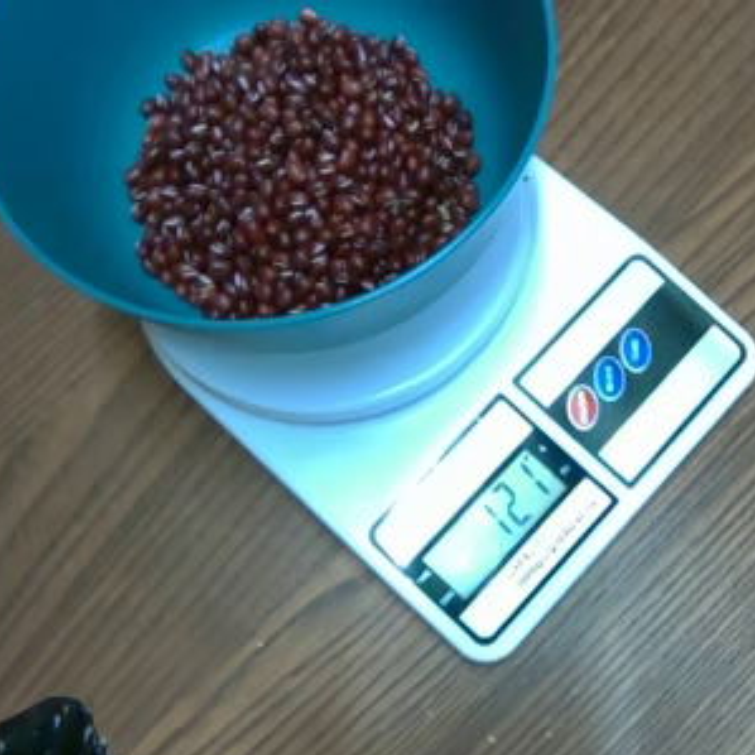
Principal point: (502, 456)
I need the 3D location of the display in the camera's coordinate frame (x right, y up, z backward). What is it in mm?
(0, -21, -278)
